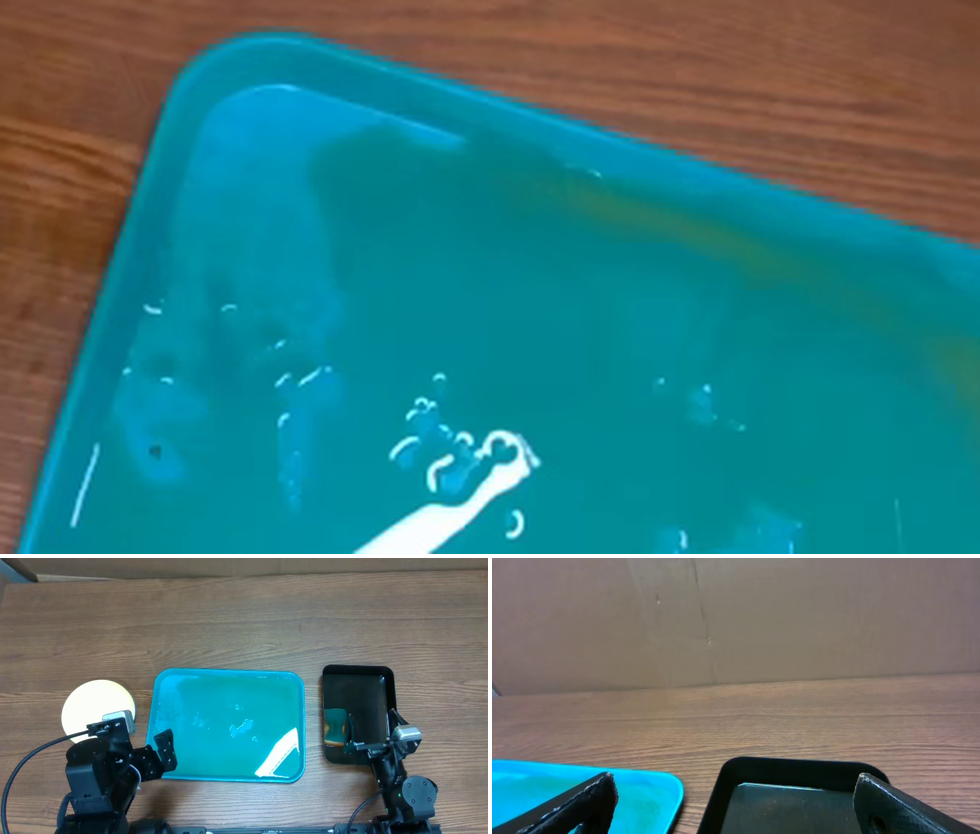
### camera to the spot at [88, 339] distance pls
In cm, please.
~30.9 centimeters

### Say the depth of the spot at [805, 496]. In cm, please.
~38.7 centimeters

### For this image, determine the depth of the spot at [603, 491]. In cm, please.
~35.8 centimeters

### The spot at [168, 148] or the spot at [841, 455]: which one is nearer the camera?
The spot at [168, 148]

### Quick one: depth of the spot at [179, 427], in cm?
~31.6 centimeters

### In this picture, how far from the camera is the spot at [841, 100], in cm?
~49.4 centimeters

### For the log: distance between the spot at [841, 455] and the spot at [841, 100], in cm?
~18.7 centimeters

